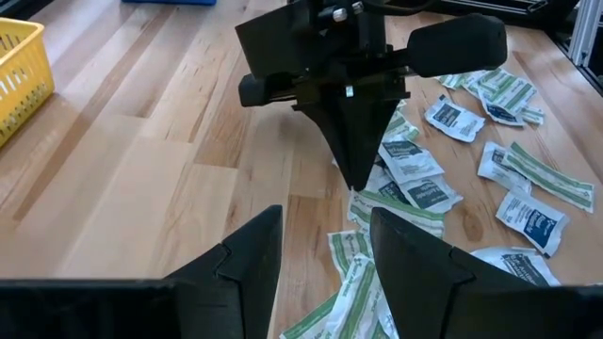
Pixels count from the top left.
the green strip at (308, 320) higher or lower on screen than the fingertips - lower
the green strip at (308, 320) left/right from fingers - 0.7 cm left
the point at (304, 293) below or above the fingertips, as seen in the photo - below
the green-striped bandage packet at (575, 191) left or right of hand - right
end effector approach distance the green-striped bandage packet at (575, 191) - 16.8 cm
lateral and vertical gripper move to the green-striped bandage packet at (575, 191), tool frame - 24.8 cm right / 6.1 cm down
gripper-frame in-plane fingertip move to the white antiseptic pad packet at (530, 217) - 18.6 cm right / 7.0 cm down
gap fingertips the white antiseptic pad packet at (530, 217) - 24.1 cm
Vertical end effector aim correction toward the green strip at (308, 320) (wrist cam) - down
